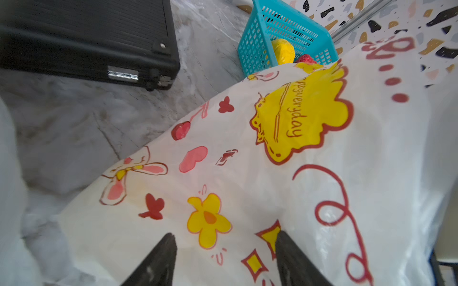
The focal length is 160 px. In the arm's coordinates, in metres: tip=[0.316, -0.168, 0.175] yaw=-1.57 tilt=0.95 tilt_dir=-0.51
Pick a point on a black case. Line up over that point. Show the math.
Black case: at (110, 41)
Spot straight below the gripper: (161, 220)
Gap right in the image ≈ -0.091 m
Gap up in the image ≈ 0.179 m
Image right, in the arm's axes = (cos(yaw), sin(yaw)) = (cos(-1.57), sin(-1.57)) = (0.001, -1.000)
Image up, in the arm's axes = (-sin(yaw), cos(yaw)) = (1.000, 0.001)
Move = gap right × image right + gap up × image up = -0.091 × (0.001, -1.000) + 0.179 × (1.000, 0.001) = (0.179, 0.091) m
Target = tip + move = (0.316, -0.168) + (0.179, 0.091) = (0.495, -0.077) m
Distance to move = √(0.179² + 0.091²) = 0.201 m
Lined up before the move (within 0.02 m)? 0.201 ≥ 0.02, so no
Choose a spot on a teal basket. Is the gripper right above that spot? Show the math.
Teal basket: at (275, 21)
Spot straight below the gripper: (161, 220)
Gap right in the image ≈ 0.180 m
Gap up in the image ≈ 0.392 m
Image right, in the arm's axes = (cos(yaw), sin(yaw)) = (cos(-1.57), sin(-1.57)) = (0.001, -1.000)
Image up, in the arm's axes = (-sin(yaw), cos(yaw)) = (1.000, 0.001)
Move = gap right × image right + gap up × image up = 0.180 × (0.001, -1.000) + 0.392 × (1.000, 0.001) = (0.392, -0.180) m
Target = tip + move = (0.316, -0.168) + (0.392, -0.180) = (0.708, -0.348) m
Distance to move = √(0.392² + (-0.180)²) = 0.431 m
Lined up (within 0.02 m)? 0.431 ≥ 0.02, so no
